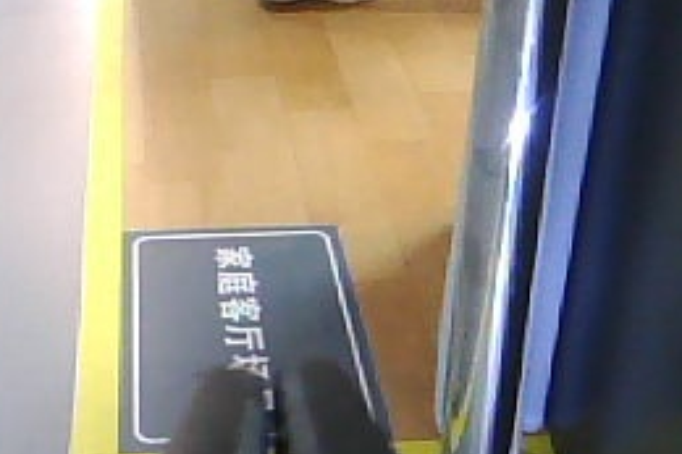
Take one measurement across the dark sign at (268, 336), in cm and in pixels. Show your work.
Real span ≈ 29.6 cm
Endpoints: (127, 341), (365, 334)
Span in pixels = √((365 − 127)² + (341 − 334)²) = 238 px
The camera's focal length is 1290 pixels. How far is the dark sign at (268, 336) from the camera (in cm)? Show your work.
Depth = focal length × real span ÷ span in pixels = 1290 × 29.6 ÷ 238 = 160.4 cm
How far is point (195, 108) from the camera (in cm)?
212.7
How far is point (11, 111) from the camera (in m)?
2.117
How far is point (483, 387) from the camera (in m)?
1.046
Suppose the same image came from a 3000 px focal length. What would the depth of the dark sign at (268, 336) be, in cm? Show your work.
Depth = focal length × real span ÷ span in pixels = 3000 × 29.6 ÷ 238 = 373.1 cm
